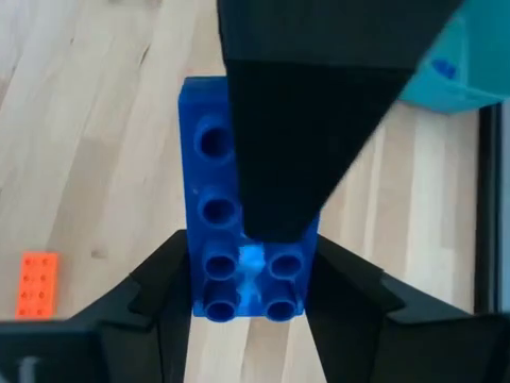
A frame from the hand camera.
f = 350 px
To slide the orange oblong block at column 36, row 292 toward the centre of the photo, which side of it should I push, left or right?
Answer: left
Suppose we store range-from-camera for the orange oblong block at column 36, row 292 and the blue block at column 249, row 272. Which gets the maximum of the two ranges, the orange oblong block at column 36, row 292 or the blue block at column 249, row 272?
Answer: the orange oblong block
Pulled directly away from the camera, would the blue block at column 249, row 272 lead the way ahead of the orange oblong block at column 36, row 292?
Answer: no
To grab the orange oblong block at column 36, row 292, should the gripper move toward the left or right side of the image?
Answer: left
